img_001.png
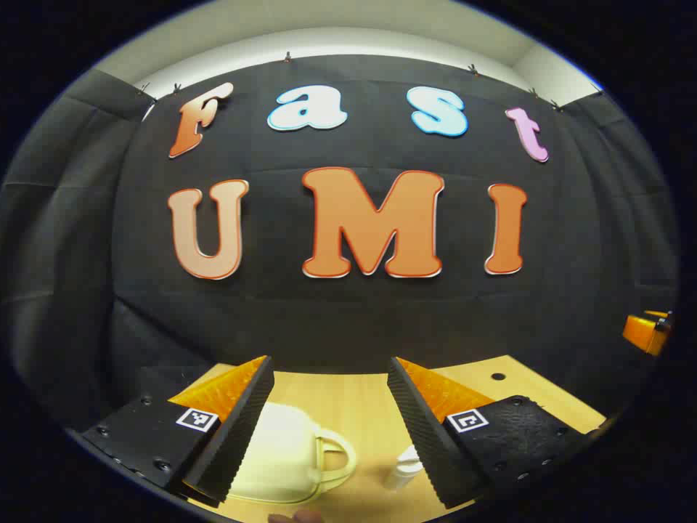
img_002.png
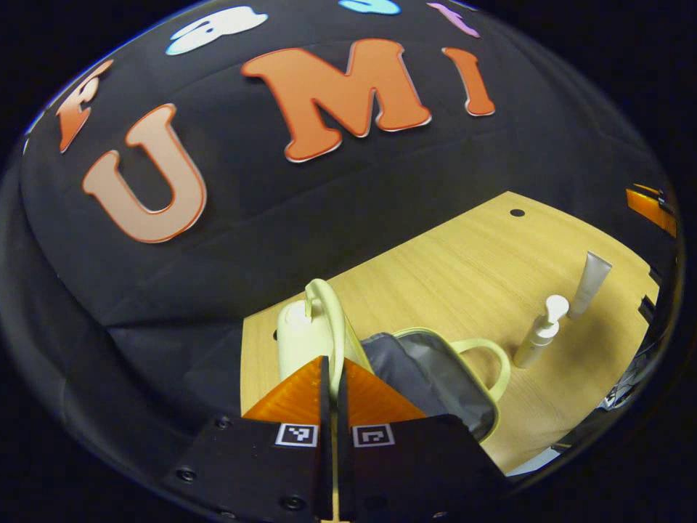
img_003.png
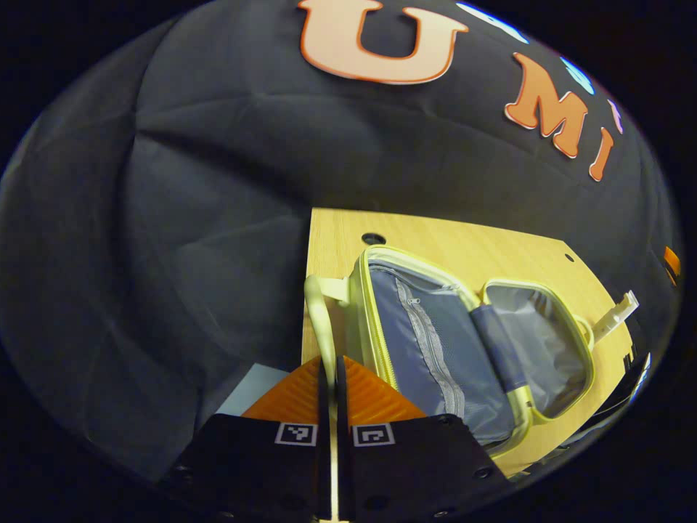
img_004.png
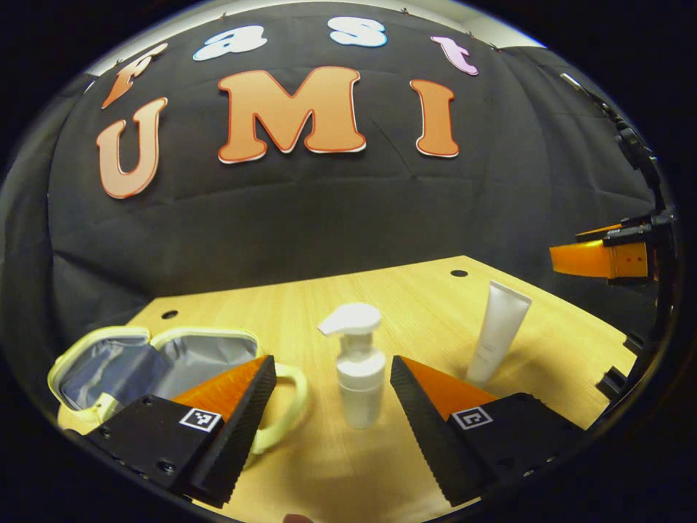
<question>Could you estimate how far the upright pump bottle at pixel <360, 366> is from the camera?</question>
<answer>135 millimeters</answer>
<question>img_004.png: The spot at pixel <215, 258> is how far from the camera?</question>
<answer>546 millimeters</answer>
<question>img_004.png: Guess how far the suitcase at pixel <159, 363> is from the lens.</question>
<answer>255 millimeters</answer>
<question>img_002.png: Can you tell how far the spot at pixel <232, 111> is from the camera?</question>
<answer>281 millimeters</answer>
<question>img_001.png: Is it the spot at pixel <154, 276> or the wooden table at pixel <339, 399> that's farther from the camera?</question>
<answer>the spot at pixel <154, 276></answer>
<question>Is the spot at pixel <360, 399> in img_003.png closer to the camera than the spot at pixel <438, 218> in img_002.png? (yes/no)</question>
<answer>yes</answer>
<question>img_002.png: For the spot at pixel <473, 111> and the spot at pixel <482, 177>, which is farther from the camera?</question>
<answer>the spot at pixel <482, 177></answer>
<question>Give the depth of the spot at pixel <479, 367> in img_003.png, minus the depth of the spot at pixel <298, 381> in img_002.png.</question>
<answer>123 millimeters</answer>
